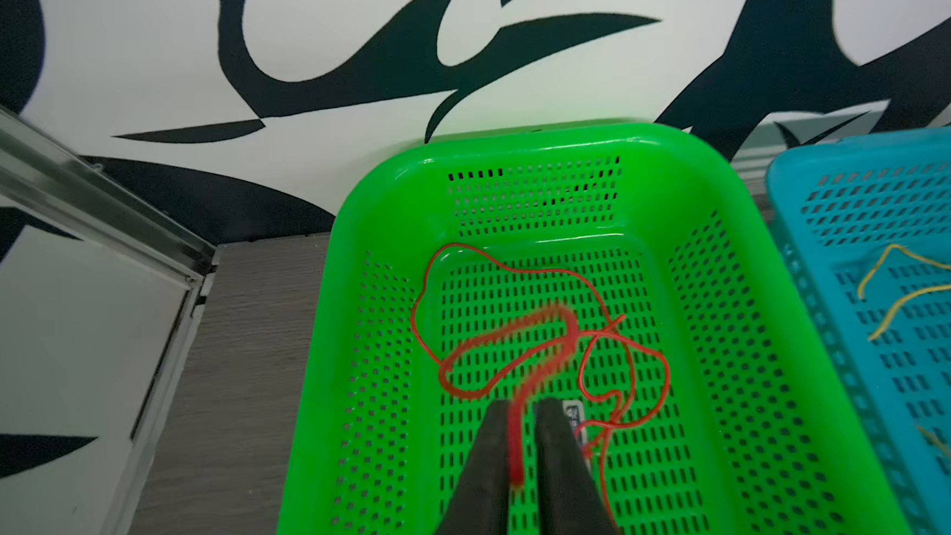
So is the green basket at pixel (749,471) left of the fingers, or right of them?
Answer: Right.
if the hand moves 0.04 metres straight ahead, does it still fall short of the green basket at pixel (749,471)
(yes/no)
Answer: Yes.
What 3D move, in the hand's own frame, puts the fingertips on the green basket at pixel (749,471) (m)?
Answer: Right by 0.13 metres / down by 0.13 metres / forward by 0.06 metres.
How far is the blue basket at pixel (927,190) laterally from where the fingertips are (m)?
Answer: Right by 0.29 metres.
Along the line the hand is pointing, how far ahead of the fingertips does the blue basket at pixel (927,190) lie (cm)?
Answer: 18 centimetres.
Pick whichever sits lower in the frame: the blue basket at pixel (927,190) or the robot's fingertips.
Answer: The robot's fingertips.
